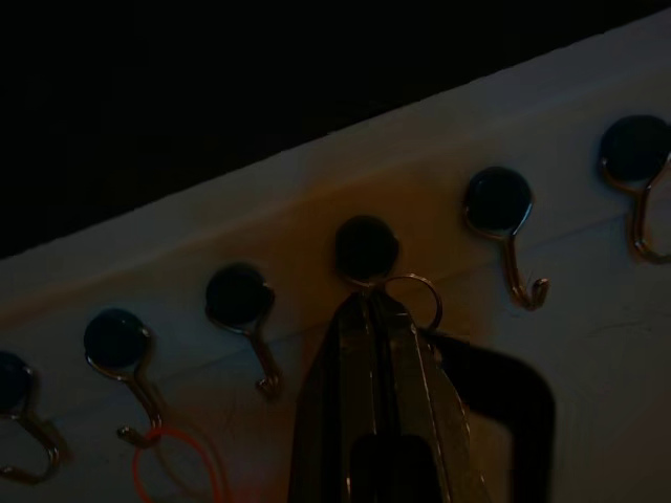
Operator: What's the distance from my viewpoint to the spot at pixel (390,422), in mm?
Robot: 69
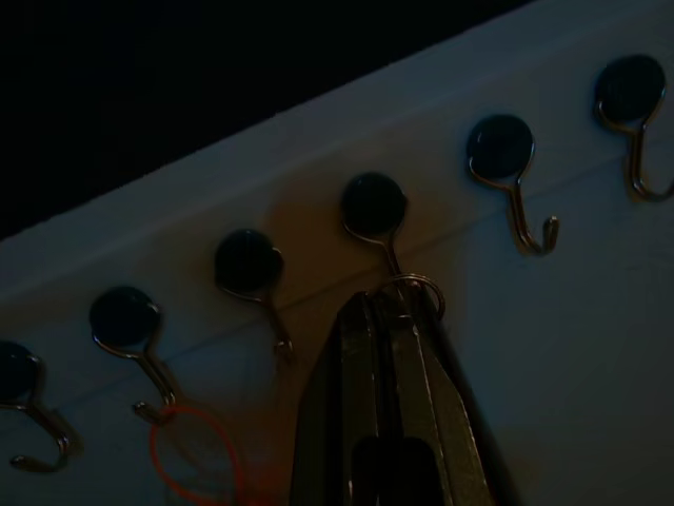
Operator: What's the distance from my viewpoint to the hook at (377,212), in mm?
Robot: 119
